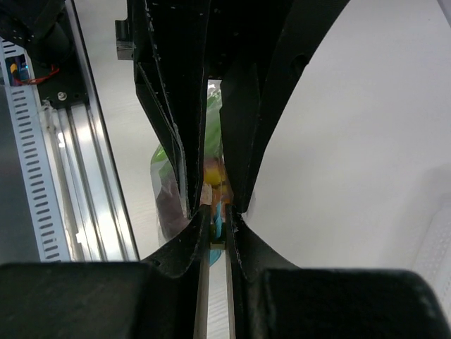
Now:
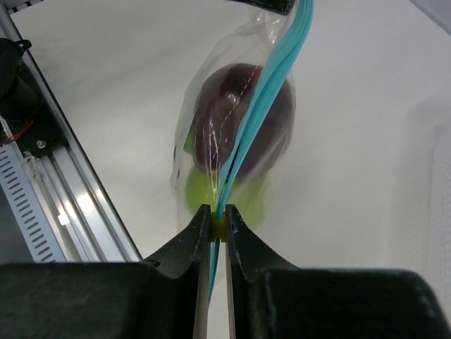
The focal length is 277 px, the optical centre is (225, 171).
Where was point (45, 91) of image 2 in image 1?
[77, 38]
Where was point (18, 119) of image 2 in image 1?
[44, 62]
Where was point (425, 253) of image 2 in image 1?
hidden
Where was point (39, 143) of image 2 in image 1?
[60, 94]
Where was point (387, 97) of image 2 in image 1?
[410, 149]
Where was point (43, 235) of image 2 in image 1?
[44, 188]
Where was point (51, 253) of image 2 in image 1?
[48, 208]
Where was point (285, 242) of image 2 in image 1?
hidden
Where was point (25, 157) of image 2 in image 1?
[42, 105]
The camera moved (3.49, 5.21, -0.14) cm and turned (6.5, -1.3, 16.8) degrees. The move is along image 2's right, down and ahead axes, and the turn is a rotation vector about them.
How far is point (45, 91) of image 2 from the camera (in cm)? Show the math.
Match in image 1: (77, 38)
Lens distortion: small
Without the rotation = (77, 38) rotated by (-6.5, 1.3, -16.8) degrees = (64, 120)
Parallax in y = 120 - 91 = 29 px
Pixels from centre = 120 - 171 = -51 px
Depth = (focal length * move down - pixels from centre * move ahead) / parallax = (277 * 5.21 - (-51) * (-0.14)) / 29 = (1443.17 - 7.14) / 29 = 1436.03 / 29 = 49.5 cm
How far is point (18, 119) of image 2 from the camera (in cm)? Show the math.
Match in image 1: (44, 62)
Lens distortion: small
Without the rotation = (44, 62) rotated by (-6.5, 1.3, -16.8) degrees = (39, 151)
Parallax in y = 151 - 119 = 32 px
Pixels from centre = 151 - 171 = -20 px
Depth = (focal length * move down - pixels from centre * move ahead) / parallax = (277 * 5.21 - (-20) * (-0.14)) / 32 = (1443.17 - 2.8) / 32 = 1440.37 / 32 = 45.0 cm
